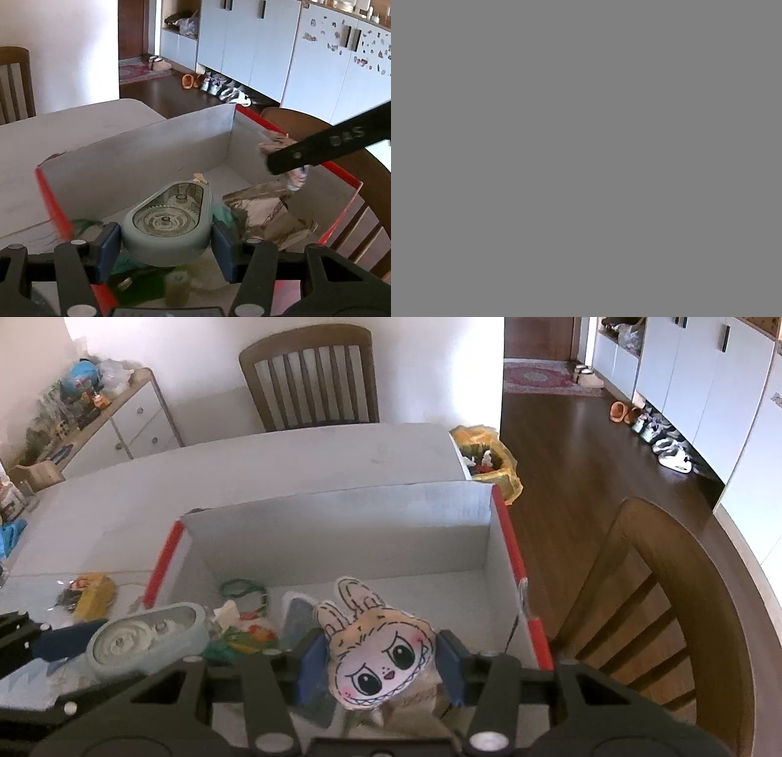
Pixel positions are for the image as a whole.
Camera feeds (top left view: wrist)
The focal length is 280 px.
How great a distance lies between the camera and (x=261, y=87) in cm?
214.0

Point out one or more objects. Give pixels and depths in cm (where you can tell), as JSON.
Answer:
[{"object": "grey-green correction tape dispenser", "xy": [169, 224], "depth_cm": 13.9}, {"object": "red box", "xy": [54, 199]}]

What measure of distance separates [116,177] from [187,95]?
7.167ft

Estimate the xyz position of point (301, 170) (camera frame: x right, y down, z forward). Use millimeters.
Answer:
(85, 10, 218)

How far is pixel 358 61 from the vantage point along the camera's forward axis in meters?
1.455

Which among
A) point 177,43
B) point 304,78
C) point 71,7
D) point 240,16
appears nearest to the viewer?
point 71,7

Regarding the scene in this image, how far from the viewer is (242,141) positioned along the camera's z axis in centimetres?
40.7

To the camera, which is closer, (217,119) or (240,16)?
(217,119)

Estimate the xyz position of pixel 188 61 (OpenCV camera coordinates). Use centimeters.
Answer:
(-5.6, -95.1, 269.1)

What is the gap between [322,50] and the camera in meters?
1.620

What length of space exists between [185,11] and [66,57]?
2096mm

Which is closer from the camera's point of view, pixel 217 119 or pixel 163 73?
pixel 217 119

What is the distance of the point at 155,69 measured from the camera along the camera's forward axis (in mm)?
2786

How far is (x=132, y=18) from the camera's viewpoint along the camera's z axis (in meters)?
2.756

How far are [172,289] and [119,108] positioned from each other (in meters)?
0.429

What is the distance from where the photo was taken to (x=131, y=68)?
279.1 centimetres

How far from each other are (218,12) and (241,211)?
7.386ft

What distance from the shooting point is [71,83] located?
119.3 cm
